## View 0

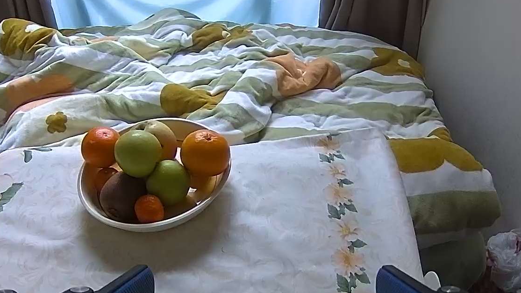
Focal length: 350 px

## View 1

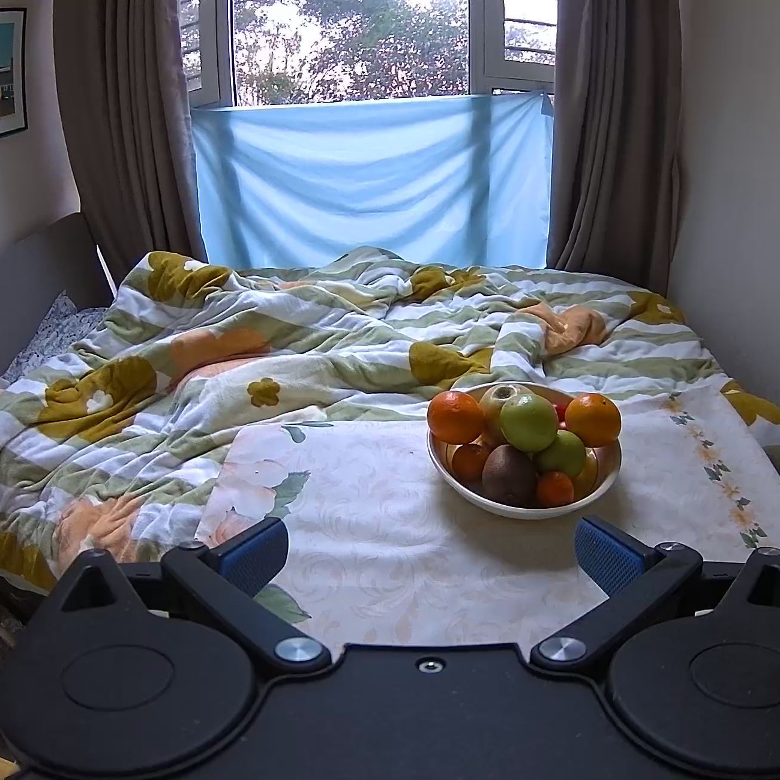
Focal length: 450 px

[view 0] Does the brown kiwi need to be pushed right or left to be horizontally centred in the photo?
right

